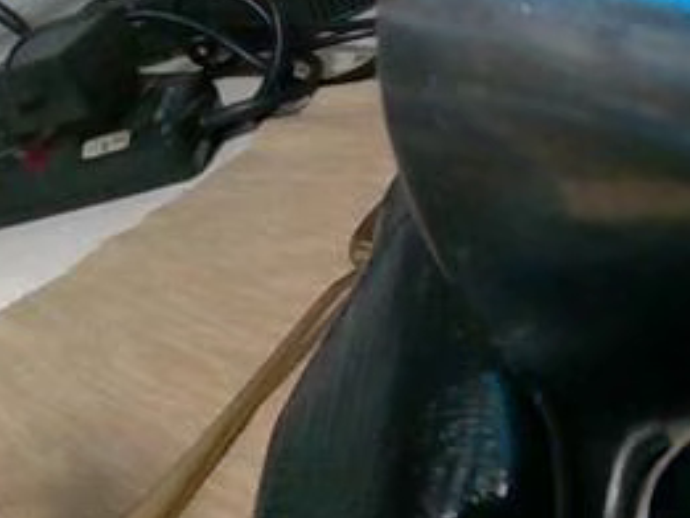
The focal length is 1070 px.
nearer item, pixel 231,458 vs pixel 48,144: pixel 231,458
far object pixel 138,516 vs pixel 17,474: pixel 17,474
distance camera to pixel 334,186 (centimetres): 41.0
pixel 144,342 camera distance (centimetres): 35.8
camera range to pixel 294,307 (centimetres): 33.7
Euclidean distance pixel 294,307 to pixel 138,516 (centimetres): 8.8
